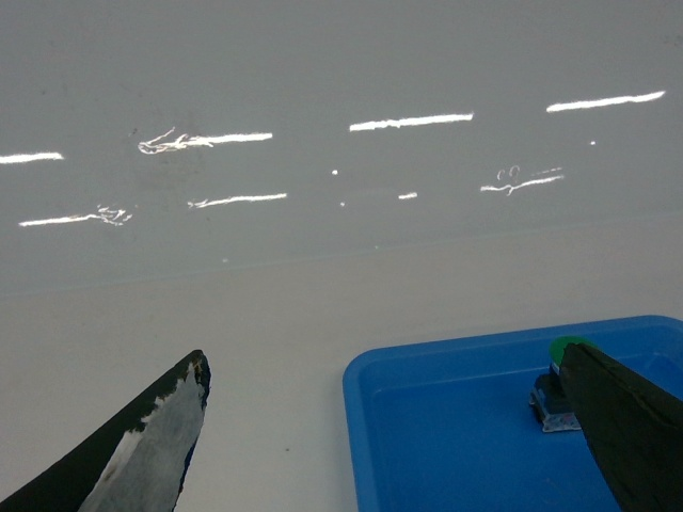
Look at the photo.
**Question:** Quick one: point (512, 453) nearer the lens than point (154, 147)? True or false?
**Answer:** True

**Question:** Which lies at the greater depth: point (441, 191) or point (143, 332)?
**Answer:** point (441, 191)

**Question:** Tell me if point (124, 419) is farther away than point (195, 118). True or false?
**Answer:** False

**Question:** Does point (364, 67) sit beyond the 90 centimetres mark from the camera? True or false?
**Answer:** False

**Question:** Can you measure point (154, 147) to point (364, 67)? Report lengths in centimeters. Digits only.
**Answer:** 27.8

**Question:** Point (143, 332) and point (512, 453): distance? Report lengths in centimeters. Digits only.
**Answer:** 38.7

